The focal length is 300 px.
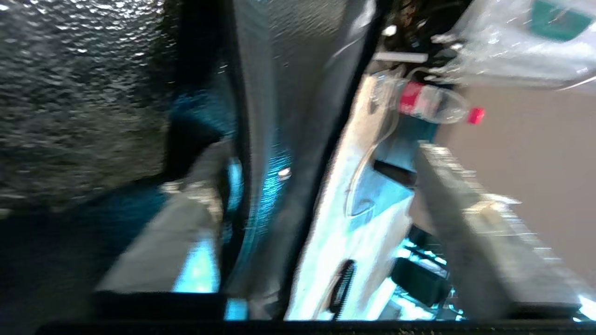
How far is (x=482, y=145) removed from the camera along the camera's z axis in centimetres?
64.1

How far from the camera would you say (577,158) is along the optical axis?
555 millimetres

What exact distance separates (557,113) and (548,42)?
0.665 feet

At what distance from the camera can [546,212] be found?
0.58m

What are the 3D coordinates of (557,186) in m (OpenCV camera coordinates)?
(0.498, 0.039, 0.571)

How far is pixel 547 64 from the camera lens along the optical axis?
46.9 centimetres

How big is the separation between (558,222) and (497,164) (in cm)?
15.0

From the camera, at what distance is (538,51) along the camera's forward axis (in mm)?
444

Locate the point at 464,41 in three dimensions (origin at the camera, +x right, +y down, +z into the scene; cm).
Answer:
(25.0, -19.0, 44.9)

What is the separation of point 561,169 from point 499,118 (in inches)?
5.73

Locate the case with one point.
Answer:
(74, 93)

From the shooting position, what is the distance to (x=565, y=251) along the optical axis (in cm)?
55.8

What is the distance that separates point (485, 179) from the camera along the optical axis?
642mm

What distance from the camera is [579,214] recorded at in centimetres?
55.0

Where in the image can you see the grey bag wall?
(280,93)

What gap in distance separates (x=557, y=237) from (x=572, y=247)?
2.6cm
